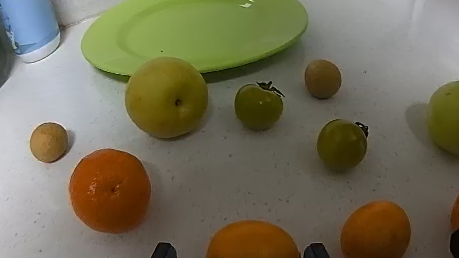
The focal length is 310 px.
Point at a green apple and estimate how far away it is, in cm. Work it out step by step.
Pixel: (165, 94)
Endpoints: (138, 127), (195, 69)
Size in pixels = √((195 − 138)² + (127 − 69)²) = 81 px
Physical size ≈ 4.7 cm
Distance from the camera = focal length × physical size ÷ size in pixels = 310 × 4.7 ÷ 81 = 18.0 cm
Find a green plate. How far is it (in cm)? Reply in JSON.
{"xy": [216, 25], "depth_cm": 28.8}
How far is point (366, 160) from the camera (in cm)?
18.0
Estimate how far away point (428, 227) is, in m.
0.15
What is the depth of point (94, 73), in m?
0.25
